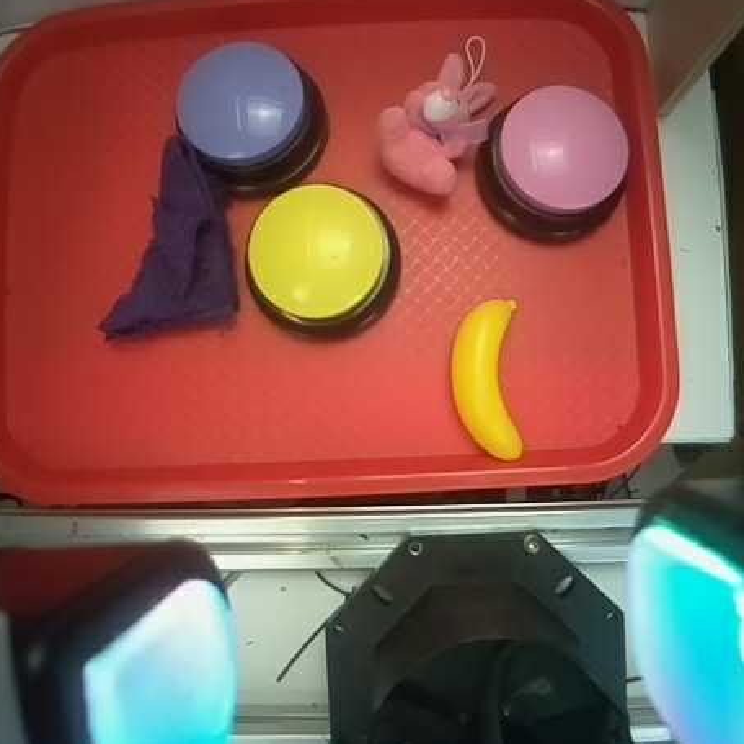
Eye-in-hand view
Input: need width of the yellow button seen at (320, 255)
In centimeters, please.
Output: 8.0
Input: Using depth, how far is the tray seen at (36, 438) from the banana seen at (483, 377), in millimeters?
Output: 260
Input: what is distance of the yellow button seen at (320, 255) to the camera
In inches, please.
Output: 10.9
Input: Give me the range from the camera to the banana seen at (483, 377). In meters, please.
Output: 0.288
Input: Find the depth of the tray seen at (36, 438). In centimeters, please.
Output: 30.0
